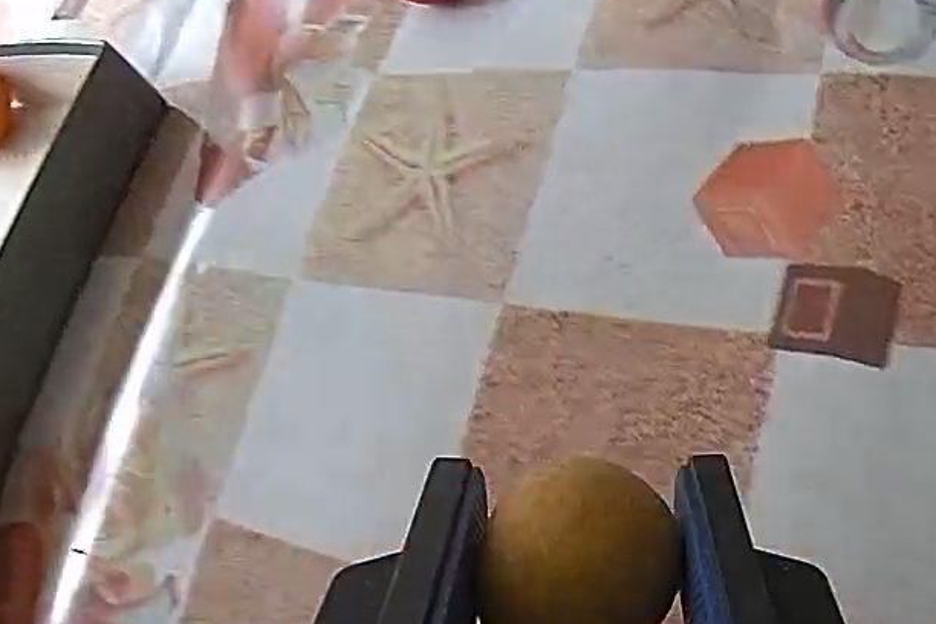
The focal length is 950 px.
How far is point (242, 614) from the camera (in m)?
0.198
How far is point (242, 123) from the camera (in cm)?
27.7
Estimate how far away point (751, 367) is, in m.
0.187
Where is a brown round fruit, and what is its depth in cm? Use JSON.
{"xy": [583, 546], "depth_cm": 10.3}
